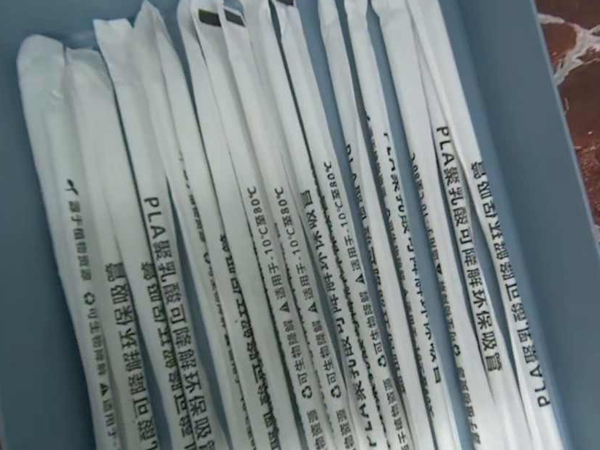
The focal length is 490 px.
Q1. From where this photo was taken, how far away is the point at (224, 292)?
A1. It's about 17.9 centimeters away.

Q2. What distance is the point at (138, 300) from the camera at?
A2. Somewhere near 18.0 centimeters.

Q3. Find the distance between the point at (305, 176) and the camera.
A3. It's roughly 18.4 centimeters from the lens.

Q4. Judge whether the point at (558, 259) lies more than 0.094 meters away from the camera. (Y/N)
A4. Y.

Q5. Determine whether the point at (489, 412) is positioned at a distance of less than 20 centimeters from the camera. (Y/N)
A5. Y.

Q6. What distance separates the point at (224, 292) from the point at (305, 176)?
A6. Around 4.9 centimeters.

